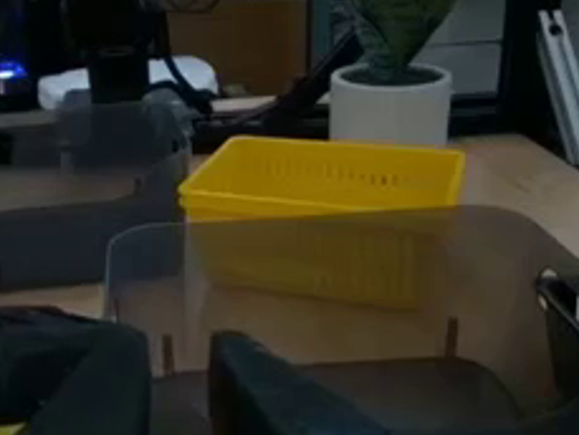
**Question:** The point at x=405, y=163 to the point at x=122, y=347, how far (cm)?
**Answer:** 47.8 cm.

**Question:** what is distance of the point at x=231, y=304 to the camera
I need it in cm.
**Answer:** 44.1 cm.

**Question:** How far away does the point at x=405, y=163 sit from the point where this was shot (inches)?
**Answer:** 22.2 in.

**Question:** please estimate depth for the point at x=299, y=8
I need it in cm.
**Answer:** 264.9 cm.

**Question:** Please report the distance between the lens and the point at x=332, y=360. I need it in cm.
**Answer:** 45.0 cm.

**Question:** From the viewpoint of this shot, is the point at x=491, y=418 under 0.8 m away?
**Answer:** Yes.

